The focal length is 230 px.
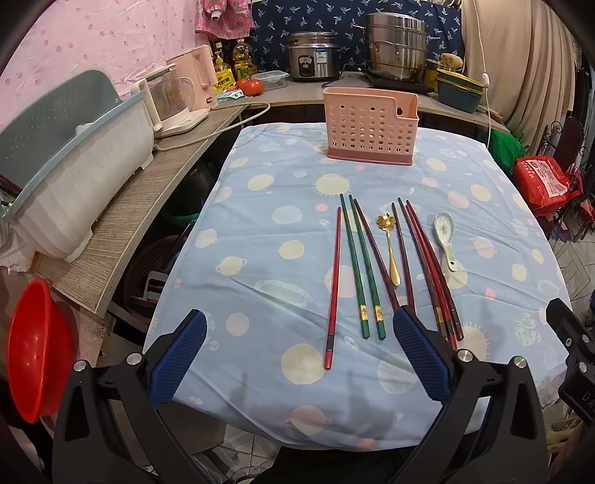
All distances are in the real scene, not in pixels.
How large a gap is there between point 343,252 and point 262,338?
0.506 ft

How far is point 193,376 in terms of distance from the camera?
0.699ft

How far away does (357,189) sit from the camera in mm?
384

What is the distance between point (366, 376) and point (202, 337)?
180 mm

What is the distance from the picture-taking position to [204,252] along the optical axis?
333mm

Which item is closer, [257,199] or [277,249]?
[277,249]

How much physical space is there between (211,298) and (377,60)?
3.387 ft

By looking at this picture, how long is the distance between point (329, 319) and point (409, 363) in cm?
10.6

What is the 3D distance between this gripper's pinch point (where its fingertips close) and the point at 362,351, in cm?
13.9

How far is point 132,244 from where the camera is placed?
11.20 inches

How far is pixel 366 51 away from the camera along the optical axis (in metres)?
0.71

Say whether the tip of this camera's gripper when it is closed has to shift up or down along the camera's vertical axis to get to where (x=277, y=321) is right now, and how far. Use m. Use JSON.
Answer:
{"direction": "down", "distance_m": 0.057}

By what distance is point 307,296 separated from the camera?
0.27 metres

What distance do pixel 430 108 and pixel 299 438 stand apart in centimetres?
94.2

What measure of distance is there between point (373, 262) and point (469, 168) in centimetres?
37.7

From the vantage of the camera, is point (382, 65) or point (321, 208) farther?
point (382, 65)

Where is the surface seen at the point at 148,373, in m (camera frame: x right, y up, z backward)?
(-0.052, -0.046, -0.057)

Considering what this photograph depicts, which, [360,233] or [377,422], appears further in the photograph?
[360,233]

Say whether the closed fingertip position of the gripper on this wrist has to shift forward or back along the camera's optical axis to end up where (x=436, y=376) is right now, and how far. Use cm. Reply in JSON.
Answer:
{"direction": "back", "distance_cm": 7.0}

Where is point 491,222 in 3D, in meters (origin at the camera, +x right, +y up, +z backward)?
(0.345, 0.034, -0.300)

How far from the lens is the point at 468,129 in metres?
0.71

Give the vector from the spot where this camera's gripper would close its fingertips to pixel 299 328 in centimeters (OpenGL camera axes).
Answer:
(0.2, -6.3, -11.3)

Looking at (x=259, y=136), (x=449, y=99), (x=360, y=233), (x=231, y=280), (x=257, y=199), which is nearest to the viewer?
(x=231, y=280)

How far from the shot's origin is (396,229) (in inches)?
12.51

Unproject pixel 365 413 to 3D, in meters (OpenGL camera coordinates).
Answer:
(0.068, -0.171, -0.174)

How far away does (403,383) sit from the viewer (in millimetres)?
186

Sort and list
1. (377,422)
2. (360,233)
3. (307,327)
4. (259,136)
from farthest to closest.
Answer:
1. (259,136)
2. (360,233)
3. (307,327)
4. (377,422)
